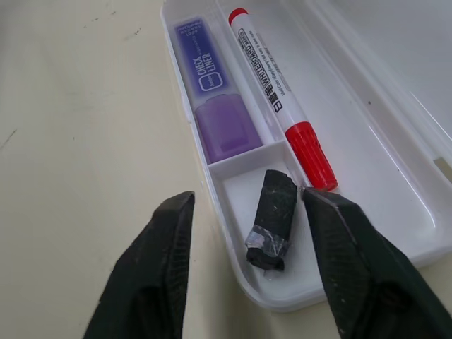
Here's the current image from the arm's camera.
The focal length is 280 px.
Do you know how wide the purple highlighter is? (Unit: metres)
0.024 m
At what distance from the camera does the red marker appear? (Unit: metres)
0.128 m
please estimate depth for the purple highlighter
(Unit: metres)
0.133 m
